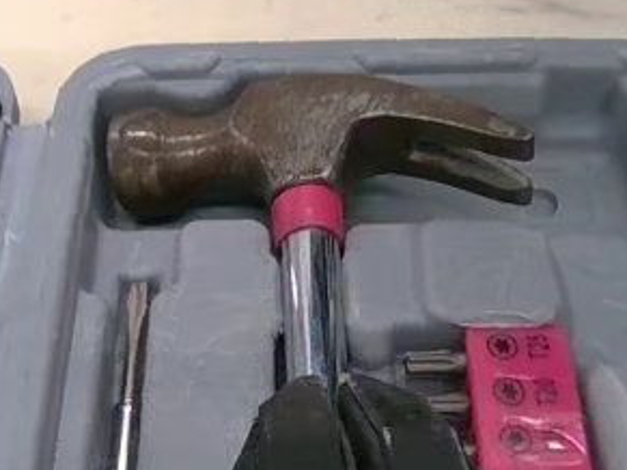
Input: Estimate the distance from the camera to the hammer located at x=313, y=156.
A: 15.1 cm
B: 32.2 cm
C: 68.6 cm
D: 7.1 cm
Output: A
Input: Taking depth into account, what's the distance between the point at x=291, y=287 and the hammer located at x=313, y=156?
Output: 2.6 cm
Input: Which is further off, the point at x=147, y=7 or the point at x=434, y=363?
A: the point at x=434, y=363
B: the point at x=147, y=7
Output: B
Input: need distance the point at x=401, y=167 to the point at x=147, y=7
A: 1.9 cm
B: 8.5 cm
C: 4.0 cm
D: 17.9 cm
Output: B
